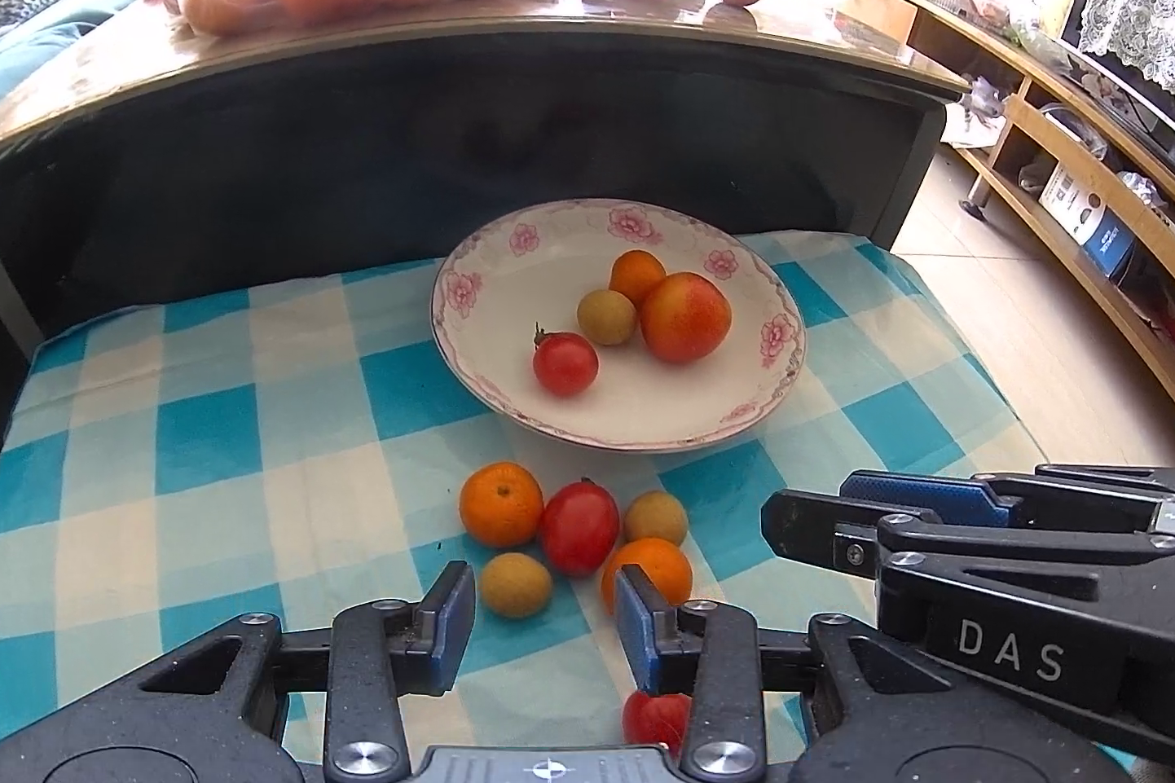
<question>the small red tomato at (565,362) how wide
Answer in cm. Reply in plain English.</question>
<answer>To fit around the small red tomato at (565,362), the fingers should spread 2.9 centimetres.</answer>
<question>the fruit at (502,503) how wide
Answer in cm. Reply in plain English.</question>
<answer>To fit around the fruit at (502,503), the fingers should spread 3.2 centimetres.</answer>
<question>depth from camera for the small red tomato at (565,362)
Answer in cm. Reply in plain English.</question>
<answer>From the lens, the small red tomato at (565,362) is about 27.0 centimetres away.</answer>
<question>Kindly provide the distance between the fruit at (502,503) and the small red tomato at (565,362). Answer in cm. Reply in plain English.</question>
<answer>Going straight from the fruit at (502,503) to the small red tomato at (565,362) covers 7.5 centimetres.</answer>
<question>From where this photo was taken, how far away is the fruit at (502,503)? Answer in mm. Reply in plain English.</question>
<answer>Along the camera's viewing axis, the fruit at (502,503) is 229 millimetres out.</answer>
